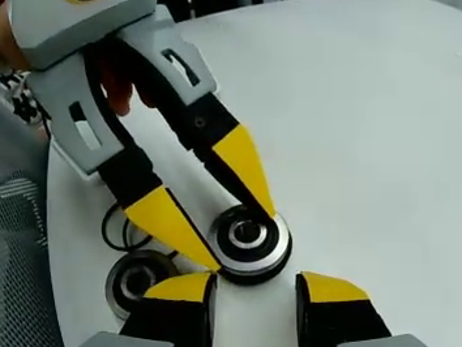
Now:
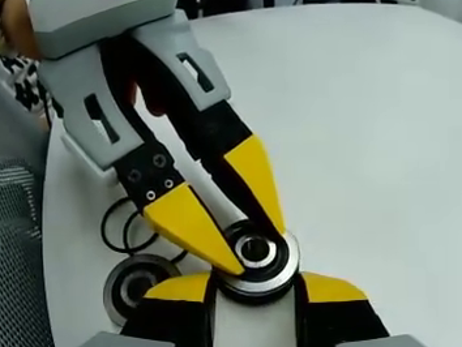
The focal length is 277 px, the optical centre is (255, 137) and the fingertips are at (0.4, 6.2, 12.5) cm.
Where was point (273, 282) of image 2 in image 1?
[264, 261]
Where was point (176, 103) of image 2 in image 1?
[165, 98]
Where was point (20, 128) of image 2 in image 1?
[20, 141]
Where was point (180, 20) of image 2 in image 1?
[162, 16]
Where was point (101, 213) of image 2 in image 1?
[101, 214]
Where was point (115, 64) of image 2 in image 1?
[98, 70]
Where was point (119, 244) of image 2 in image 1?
[119, 242]
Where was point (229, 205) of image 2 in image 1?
[221, 192]
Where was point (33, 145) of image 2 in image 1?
[34, 156]
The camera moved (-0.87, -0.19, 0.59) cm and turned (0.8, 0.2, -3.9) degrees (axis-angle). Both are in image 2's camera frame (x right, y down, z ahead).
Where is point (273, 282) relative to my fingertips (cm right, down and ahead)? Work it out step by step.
Same point in image 1: (264, 261)
Lens distortion: too large to triangulate
Depth ≈ 11.1 cm
Right of the camera ≈ 0.8 cm
Down from the camera ≈ 6.4 cm
Offset = (right, down, depth) − fingertips = (0.8, 6.4, 11.1) − (0.4, 6.2, 12.5) = (0.4, 0.2, -1.4) cm
If I closed now, would that point be between the fingertips? yes
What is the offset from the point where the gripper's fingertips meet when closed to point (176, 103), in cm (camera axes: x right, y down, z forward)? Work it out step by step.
Same point in image 1: (165, 98)
Lens distortion: too large to triangulate
Depth ≈ 13.2 cm
Right of the camera ≈ -3.9 cm
Down from the camera ≈ -1.7 cm
Offset = (right, down, depth) − fingertips = (-3.9, -1.7, 13.2) − (0.4, 6.2, 12.5) = (-4.3, -7.9, 0.7) cm
If I closed now, would that point be between the fingertips? no
